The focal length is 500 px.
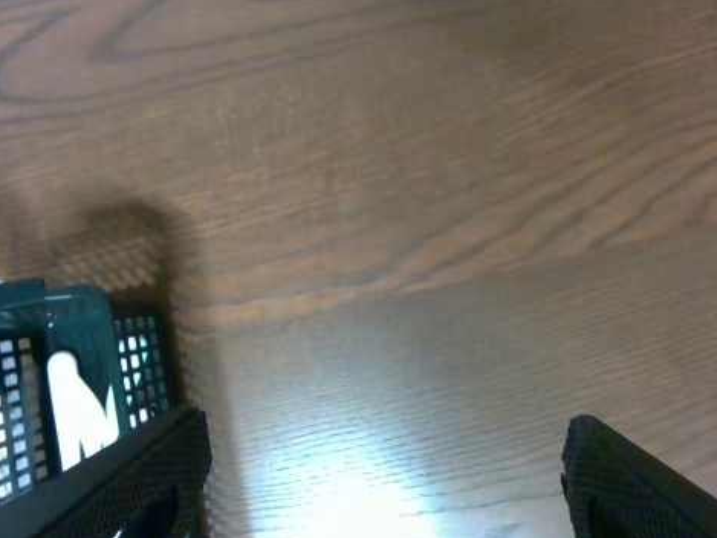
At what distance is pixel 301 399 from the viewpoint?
379mm

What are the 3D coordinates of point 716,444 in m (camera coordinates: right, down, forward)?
(0.248, 0.121, 0.328)

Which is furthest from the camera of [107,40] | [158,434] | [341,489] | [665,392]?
[107,40]

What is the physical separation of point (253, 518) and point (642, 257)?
0.348m

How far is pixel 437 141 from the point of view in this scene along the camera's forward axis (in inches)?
14.36

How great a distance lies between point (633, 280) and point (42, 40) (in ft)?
1.655

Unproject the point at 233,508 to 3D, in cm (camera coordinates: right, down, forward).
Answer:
(-9.6, 18.5, 38.6)

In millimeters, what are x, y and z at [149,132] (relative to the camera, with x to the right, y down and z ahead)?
(-167, -110, 404)

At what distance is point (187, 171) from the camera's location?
0.398 meters

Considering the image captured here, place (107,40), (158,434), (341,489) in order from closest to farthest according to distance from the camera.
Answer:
(158,434) < (341,489) < (107,40)

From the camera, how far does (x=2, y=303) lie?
0.321 metres

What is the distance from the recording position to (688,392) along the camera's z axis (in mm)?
332

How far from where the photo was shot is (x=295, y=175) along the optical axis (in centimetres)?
38.3

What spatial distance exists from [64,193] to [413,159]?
286 millimetres

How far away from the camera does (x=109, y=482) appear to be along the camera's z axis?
0.213 feet

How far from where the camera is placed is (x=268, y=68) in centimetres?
38.8

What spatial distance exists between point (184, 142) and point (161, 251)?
0.288ft

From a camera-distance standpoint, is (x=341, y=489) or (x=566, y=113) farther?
(x=341, y=489)

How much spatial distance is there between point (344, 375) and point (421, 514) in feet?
0.381

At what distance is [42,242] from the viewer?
418 mm

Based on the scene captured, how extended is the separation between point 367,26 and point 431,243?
17.2 cm

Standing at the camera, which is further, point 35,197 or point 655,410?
point 35,197

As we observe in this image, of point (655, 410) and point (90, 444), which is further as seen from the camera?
point (90, 444)
